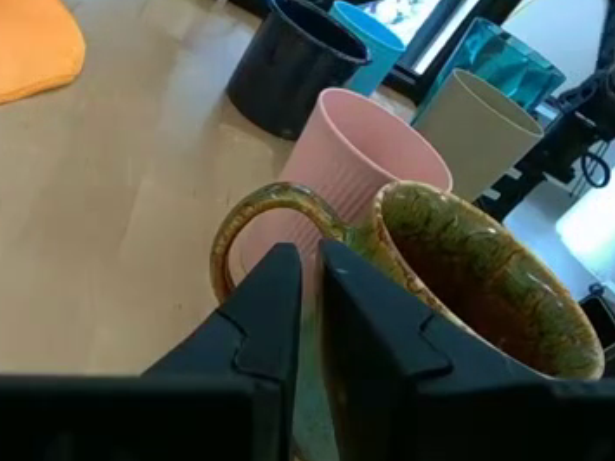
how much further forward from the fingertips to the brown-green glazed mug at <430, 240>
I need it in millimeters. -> Approximately 135 millimeters
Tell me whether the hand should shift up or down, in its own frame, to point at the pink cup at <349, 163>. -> Down
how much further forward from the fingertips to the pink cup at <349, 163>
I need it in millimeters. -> Approximately 146 millimeters
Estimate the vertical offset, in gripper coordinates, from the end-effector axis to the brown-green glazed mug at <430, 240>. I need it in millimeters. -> Down: 63 millimeters
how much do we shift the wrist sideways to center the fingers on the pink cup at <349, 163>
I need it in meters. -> Right: 0.032 meters
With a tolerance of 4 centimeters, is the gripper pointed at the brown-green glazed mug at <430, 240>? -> Nope
